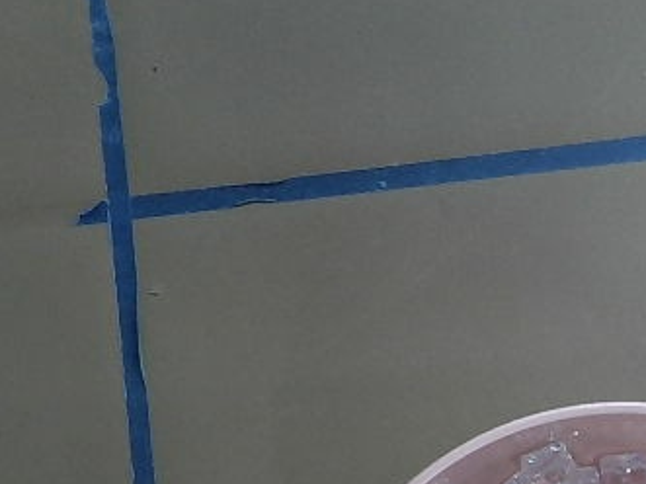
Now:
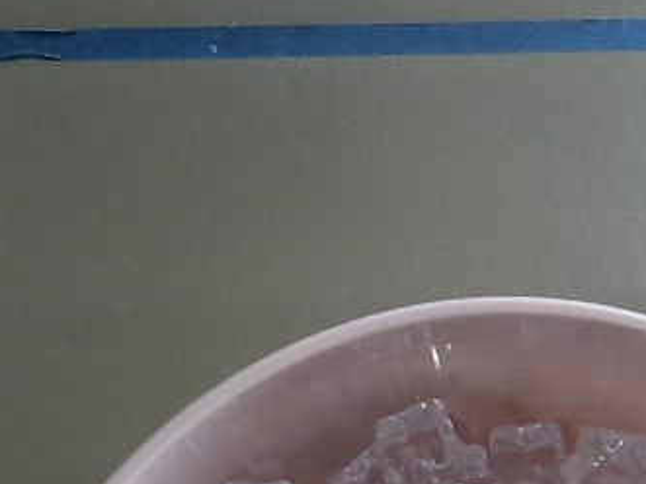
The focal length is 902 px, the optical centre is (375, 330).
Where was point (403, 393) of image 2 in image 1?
[538, 440]
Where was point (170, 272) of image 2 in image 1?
[365, 348]
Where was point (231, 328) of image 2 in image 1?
[410, 386]
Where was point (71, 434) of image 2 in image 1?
[307, 465]
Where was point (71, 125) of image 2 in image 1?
[288, 249]
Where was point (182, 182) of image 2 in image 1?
[368, 283]
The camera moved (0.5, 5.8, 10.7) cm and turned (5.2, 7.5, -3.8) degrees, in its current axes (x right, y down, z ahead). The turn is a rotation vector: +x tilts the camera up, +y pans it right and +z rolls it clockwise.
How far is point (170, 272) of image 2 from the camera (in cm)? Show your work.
Same point in image 1: (365, 348)
Lens distortion: small
With the camera's turn undone = (365, 348) rotated by (-5.2, -7.5, 3.8) degrees = (242, 426)
Disparity in y = 426 − 272 = 154 px
Pixels from centre = 426 − 330 = 96 px
Depth = (focal length × move down − pixels from centre × move ahead) / disparity = (902 × 5.8 − 96 × 10.7) / 154 = (5231.6 − 1027.2) / 154 = 4204.4 / 154 = 27.3 cm
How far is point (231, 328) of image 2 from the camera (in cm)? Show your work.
Same point in image 1: (410, 386)
Lens distortion: small
With the camera's turn undone = (410, 386) rotated by (-5.2, -7.5, 3.8) degrees = (285, 468)
Disparity in y = 468 − 328 = 140 px
Pixels from centre = 468 − 330 = 138 px
Depth = (focal length × move down − pixels from centre × move ahead) / disparity = (902 × 5.8 − 138 × 10.7) / 140 = (5231.6 − 1476.6) / 140 = 3755 / 140 = 26.8 cm
